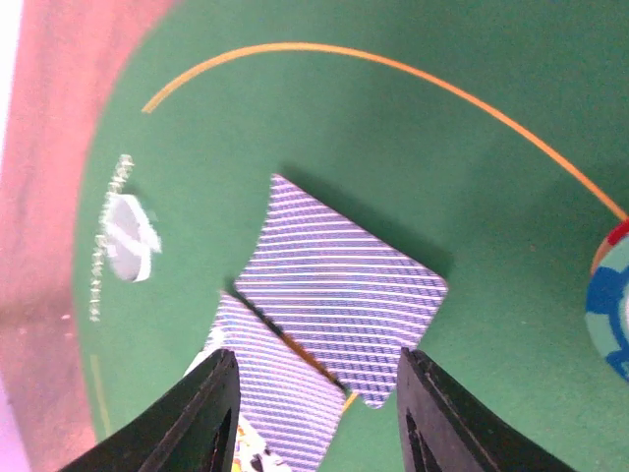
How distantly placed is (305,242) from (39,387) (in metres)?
0.519

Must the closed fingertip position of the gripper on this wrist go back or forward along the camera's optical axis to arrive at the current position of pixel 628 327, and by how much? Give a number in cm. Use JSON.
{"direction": "back", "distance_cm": 2.0}

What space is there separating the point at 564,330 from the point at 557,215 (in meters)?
0.033

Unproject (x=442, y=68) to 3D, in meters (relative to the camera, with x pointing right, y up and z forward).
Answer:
(0.041, 0.053, 0.120)

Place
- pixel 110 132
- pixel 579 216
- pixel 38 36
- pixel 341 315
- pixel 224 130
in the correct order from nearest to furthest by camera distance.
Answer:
1. pixel 579 216
2. pixel 341 315
3. pixel 224 130
4. pixel 110 132
5. pixel 38 36

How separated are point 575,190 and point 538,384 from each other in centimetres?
5.8

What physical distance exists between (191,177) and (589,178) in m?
0.181

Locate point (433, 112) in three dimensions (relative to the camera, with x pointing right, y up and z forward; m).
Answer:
(0.039, 0.040, 0.123)

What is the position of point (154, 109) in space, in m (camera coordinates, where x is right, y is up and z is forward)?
(-0.094, 0.075, 0.228)

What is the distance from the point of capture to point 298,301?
16.6cm

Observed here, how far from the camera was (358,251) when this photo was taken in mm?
145

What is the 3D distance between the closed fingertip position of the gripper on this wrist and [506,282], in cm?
6.4

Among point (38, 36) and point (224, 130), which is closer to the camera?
point (224, 130)

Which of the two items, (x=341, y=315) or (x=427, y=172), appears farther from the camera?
(x=341, y=315)

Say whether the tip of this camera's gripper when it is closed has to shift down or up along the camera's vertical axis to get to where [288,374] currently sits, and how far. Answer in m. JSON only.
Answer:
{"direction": "down", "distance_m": 0.030}

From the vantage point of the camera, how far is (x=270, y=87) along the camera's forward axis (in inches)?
6.55

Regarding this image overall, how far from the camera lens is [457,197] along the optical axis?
0.122 metres

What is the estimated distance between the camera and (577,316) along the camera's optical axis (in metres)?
0.105

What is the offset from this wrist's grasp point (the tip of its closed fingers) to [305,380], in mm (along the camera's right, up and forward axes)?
(-5, -30, 76)

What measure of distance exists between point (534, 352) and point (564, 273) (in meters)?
0.026

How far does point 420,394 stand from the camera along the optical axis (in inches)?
3.21

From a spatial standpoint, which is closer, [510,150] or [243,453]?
[510,150]

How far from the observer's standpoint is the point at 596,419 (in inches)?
4.16

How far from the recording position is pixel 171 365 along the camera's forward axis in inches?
10.05

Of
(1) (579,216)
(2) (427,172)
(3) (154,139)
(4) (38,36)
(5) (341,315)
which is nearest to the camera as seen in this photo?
(1) (579,216)

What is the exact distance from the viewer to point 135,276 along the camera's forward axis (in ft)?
0.836

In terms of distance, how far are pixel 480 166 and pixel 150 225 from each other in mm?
201
